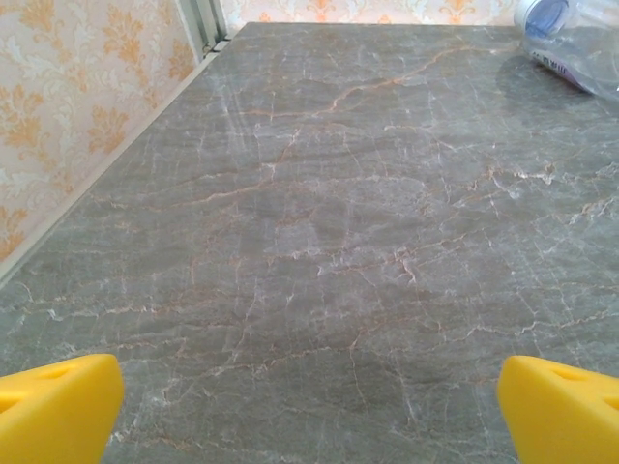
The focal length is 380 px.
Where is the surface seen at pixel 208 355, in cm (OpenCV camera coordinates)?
(-4.6, 5.8, 18.1)

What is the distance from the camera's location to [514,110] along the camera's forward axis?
0.901 ft

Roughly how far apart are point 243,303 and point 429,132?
0.581ft

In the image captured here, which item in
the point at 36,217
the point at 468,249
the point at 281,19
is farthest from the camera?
the point at 281,19

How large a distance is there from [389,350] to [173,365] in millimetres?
101

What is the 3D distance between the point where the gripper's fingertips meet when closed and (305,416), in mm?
77

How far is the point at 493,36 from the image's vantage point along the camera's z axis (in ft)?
1.152

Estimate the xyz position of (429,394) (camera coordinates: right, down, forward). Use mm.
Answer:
(52, 68, 158)

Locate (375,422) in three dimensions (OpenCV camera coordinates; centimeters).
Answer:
(2.9, 7.7, 15.4)

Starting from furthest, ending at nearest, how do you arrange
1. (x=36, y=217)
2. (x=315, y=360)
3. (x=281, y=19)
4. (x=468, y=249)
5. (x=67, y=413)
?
1. (x=281, y=19)
2. (x=36, y=217)
3. (x=468, y=249)
4. (x=315, y=360)
5. (x=67, y=413)

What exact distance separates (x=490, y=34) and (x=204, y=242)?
0.329 m

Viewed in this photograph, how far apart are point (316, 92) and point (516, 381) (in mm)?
283

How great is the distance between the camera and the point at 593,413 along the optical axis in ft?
0.213

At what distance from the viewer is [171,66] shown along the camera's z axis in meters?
0.437

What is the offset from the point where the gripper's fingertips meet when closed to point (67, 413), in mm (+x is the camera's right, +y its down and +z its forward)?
(-48, 1, -19)

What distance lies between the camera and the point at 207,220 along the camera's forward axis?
23.8 cm

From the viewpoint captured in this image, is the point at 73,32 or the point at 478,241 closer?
the point at 478,241

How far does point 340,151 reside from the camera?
26.8 cm

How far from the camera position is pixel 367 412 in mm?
157

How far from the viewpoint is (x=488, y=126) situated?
0.874 ft

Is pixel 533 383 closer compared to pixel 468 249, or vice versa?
pixel 533 383

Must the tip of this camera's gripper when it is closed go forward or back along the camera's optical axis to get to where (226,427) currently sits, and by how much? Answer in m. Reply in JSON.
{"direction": "forward", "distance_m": 0.065}

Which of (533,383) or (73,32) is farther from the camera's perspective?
(73,32)

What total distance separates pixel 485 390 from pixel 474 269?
0.061 meters

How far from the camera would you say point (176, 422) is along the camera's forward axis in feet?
0.533

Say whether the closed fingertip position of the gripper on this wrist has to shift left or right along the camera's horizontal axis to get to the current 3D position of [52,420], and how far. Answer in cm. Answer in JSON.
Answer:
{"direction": "left", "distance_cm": 4.8}

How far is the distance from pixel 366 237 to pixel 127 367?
139 millimetres
